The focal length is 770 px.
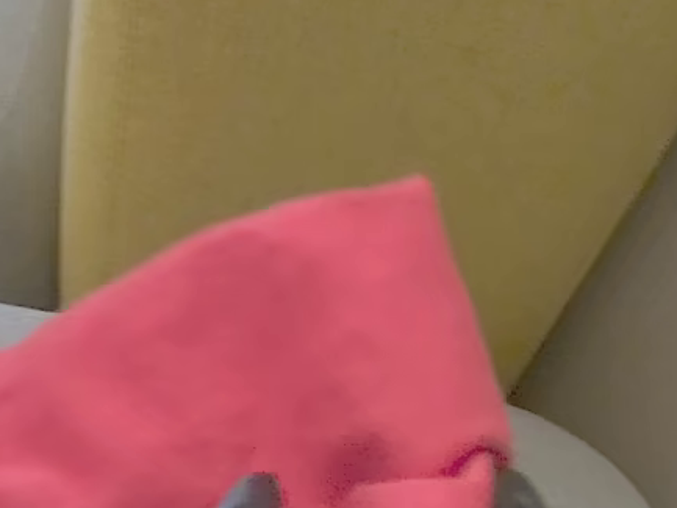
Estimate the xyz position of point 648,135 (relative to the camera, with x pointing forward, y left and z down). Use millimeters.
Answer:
(416, -161, -60)

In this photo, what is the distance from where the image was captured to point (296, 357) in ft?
0.37

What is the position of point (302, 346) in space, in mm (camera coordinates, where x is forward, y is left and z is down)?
(113, 5, 13)

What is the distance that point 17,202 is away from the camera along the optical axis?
1.580ft

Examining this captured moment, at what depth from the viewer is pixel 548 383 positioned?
0.51 meters

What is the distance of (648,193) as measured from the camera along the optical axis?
0.45 m

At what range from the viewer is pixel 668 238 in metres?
0.43

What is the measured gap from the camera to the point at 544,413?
0.51m

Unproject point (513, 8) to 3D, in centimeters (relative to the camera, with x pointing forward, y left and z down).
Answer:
(36.7, -7.7, -10.5)

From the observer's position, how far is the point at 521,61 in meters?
0.38

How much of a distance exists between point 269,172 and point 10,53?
0.813 ft

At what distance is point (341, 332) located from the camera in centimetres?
11.1

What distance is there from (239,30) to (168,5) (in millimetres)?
31

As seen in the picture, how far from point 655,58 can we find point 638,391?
0.577ft

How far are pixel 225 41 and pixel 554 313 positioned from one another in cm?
25.2

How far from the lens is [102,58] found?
39.3 cm

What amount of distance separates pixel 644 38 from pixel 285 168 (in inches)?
7.06

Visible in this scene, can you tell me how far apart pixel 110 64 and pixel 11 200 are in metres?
0.14

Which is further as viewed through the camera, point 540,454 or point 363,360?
point 540,454
